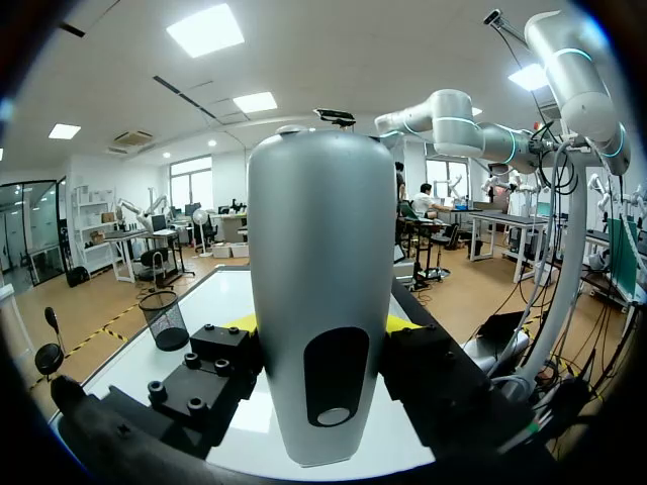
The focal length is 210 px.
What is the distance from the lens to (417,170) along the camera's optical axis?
499.8 centimetres

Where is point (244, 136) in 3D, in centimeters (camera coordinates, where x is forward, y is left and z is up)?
(420.1, 177.4, 222.7)

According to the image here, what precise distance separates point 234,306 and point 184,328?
16.4 centimetres

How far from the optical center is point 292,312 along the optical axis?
0.070 m

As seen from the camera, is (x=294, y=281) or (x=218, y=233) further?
(x=218, y=233)

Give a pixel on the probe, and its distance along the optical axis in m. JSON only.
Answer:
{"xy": [321, 304], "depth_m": 0.069}

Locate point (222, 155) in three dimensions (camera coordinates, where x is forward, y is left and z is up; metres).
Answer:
(5.077, 2.732, 2.209)

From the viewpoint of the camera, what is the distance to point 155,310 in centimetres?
27.8

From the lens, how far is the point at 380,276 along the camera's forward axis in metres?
0.075

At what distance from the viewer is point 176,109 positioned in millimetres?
2294

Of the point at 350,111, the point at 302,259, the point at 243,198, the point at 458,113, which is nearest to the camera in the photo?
the point at 302,259

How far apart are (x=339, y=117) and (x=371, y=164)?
1.701 metres

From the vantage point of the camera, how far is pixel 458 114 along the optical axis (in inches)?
15.34

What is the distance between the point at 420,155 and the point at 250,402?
19.387 feet

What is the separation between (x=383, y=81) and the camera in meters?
2.322

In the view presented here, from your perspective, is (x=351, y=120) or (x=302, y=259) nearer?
(x=302, y=259)

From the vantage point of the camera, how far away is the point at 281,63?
1.838 metres

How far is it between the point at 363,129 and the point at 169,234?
13.604 feet
